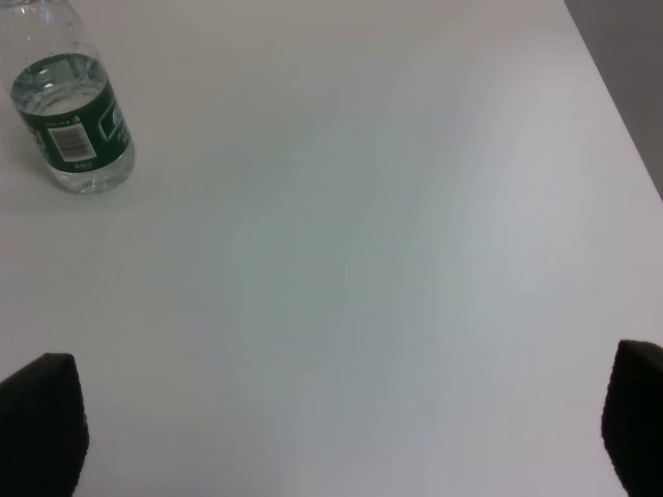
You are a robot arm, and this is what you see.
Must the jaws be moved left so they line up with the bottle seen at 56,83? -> yes
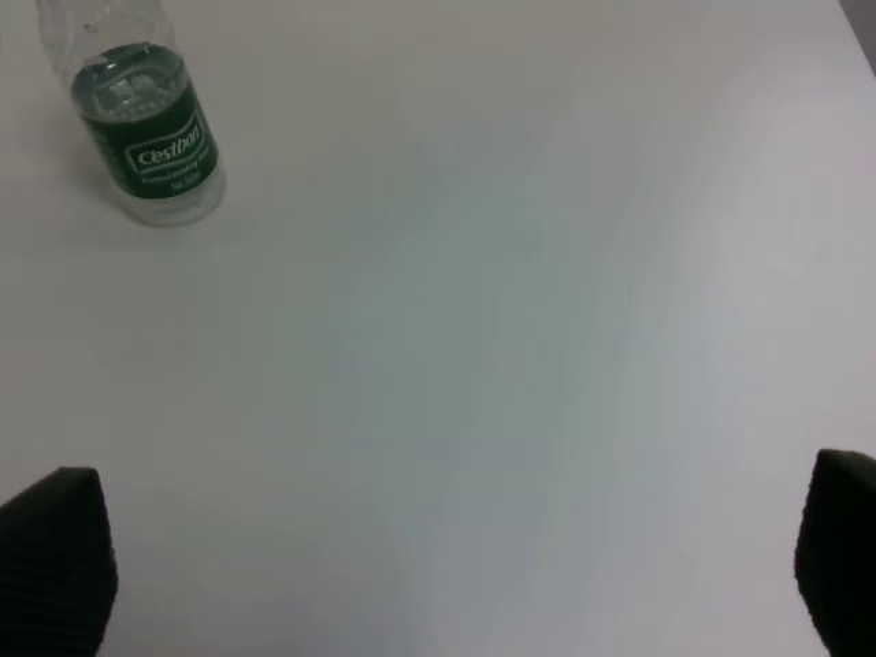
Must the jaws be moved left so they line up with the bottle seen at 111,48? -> yes
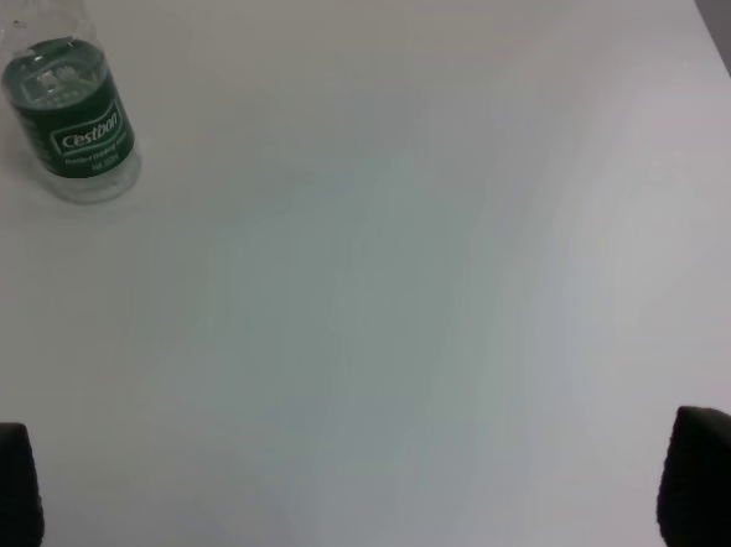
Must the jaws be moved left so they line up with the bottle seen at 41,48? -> yes
